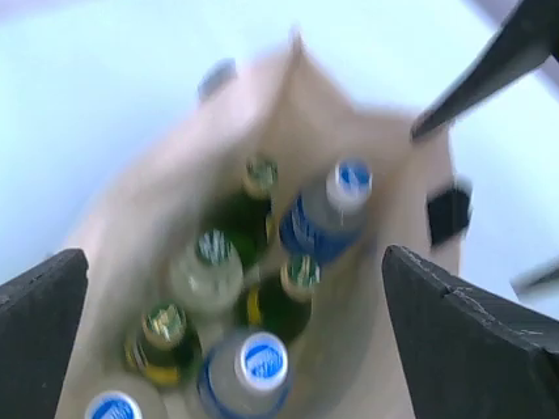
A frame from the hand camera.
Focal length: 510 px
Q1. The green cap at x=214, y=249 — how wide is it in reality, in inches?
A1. 1.0 inches

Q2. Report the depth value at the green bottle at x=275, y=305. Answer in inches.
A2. 16.2 inches

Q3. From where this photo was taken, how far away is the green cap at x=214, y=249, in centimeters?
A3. 38.0 centimeters

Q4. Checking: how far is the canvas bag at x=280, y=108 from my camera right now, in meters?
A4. 0.411 meters

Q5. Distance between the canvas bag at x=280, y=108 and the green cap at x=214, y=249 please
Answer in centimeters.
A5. 12.6 centimeters

